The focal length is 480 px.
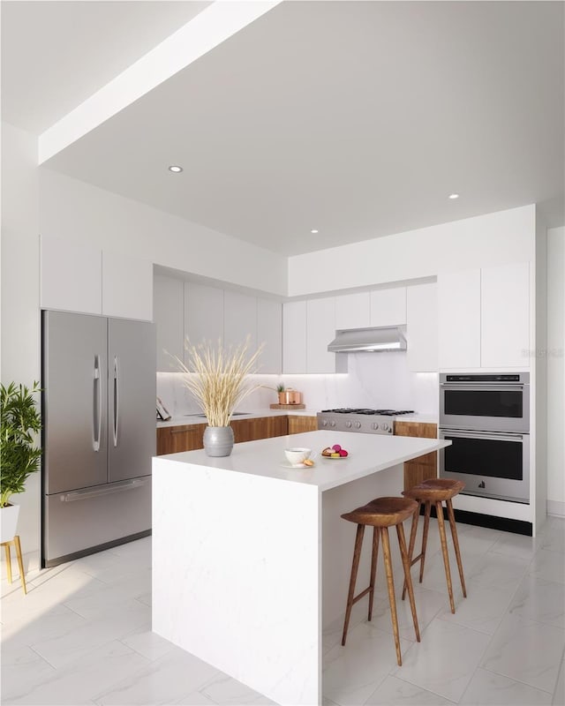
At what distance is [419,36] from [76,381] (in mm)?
2959

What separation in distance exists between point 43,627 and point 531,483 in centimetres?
363

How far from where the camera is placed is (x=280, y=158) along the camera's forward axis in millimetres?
3199

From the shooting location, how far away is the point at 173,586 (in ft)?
7.84

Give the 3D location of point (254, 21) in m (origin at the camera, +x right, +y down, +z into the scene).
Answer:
(-0.11, -1.34, 1.95)

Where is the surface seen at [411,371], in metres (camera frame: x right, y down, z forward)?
(1.34, 0.19, 4.98)

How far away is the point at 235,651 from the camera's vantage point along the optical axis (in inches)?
83.7

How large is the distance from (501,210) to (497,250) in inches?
13.3

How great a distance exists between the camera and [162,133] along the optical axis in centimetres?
287

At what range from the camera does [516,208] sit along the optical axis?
13.5 ft

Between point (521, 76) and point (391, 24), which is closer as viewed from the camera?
point (391, 24)

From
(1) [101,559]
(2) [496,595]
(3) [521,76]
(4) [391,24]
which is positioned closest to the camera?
(4) [391,24]

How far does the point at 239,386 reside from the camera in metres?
2.54

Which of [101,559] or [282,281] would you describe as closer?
[101,559]

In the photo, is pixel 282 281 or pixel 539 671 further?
pixel 282 281

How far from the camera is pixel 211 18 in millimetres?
2133

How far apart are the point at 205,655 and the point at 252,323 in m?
3.92

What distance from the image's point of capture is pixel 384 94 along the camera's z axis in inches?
97.3

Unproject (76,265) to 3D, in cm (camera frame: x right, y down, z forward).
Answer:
(-152, -65, 354)

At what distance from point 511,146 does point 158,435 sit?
3.43 m

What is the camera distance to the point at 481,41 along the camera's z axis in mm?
2102

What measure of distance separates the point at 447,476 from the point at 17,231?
400cm

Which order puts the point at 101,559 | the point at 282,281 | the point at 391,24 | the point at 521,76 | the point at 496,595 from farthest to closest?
the point at 282,281 → the point at 101,559 → the point at 496,595 → the point at 521,76 → the point at 391,24
